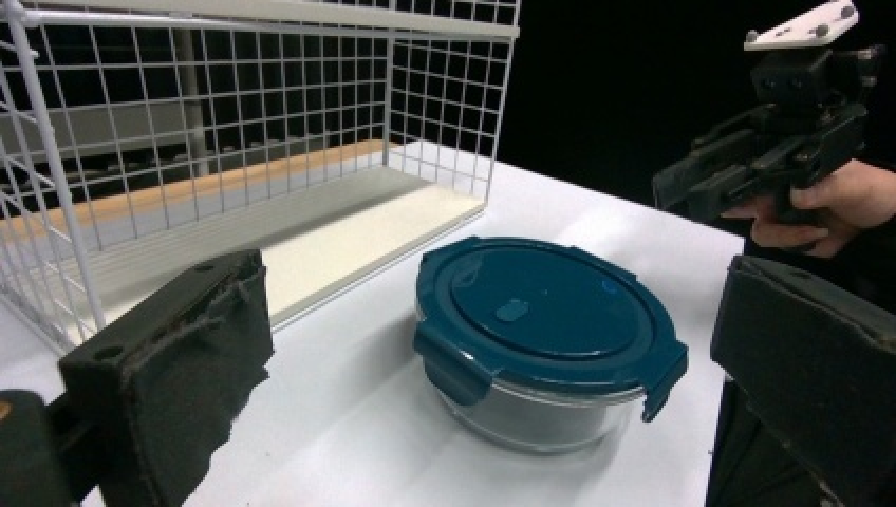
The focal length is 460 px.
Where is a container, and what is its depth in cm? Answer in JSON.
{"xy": [544, 317], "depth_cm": 24.7}
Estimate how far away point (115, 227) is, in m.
0.390
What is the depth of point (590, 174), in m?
0.864
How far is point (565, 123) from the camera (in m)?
0.864
